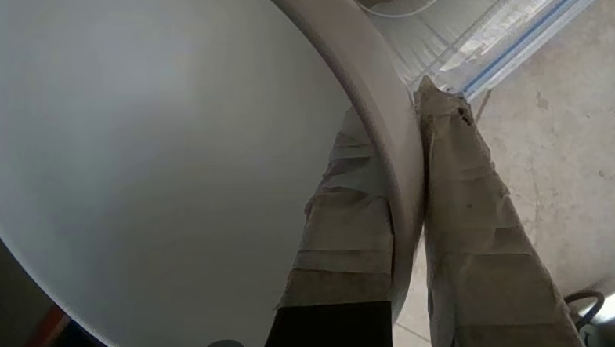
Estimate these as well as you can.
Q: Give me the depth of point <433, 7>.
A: 13.5 in
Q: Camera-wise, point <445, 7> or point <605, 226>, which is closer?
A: point <445, 7>
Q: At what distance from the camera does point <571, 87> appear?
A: 23.2 in
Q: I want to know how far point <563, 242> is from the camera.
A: 26.6 in
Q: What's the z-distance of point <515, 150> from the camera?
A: 25.9 in
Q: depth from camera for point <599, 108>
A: 23.0 in
